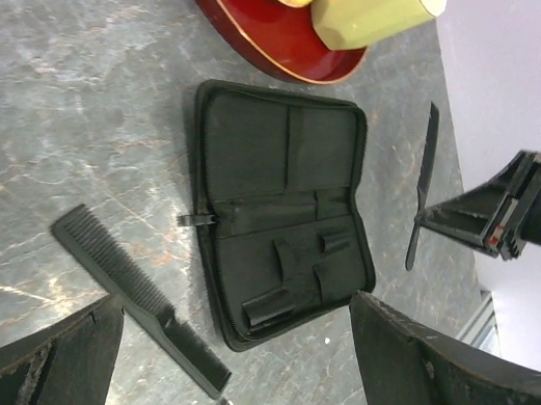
the handled black comb located at <79, 231> lateral side - left
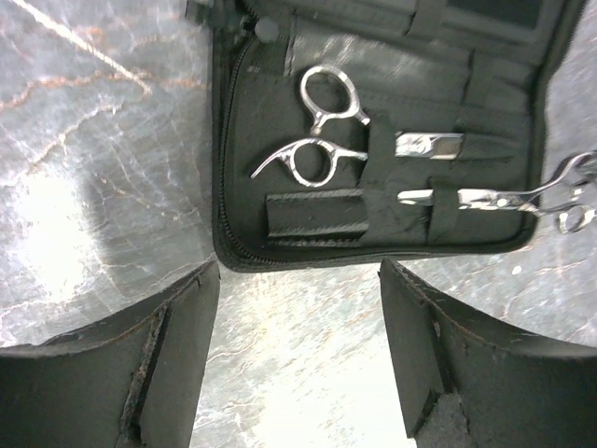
the slim silver metal scissors located at <471, 198> lateral side - right
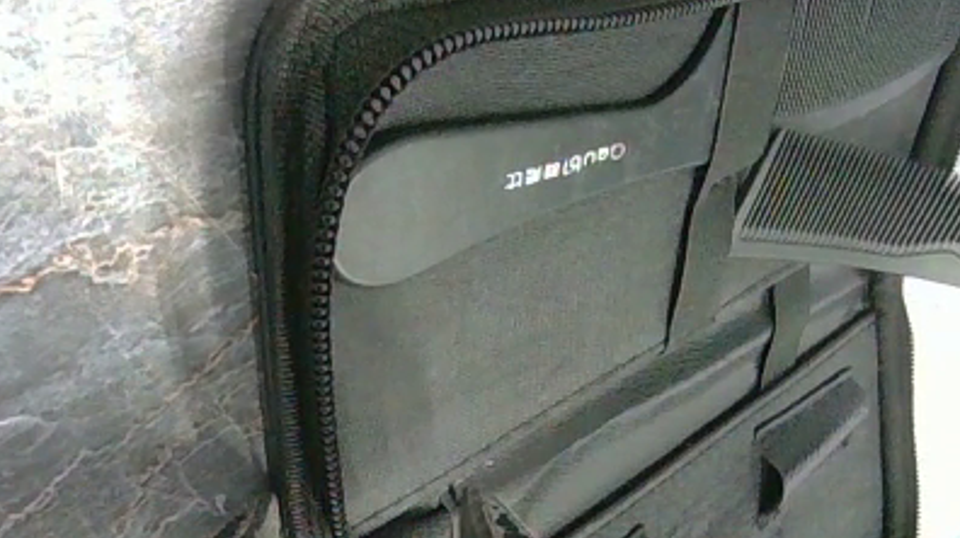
the black case located at <512, 129> lateral side - right
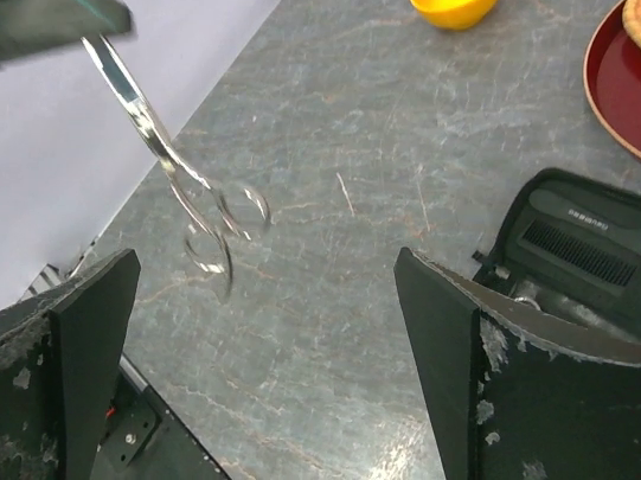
the stowed scissors lateral side - left
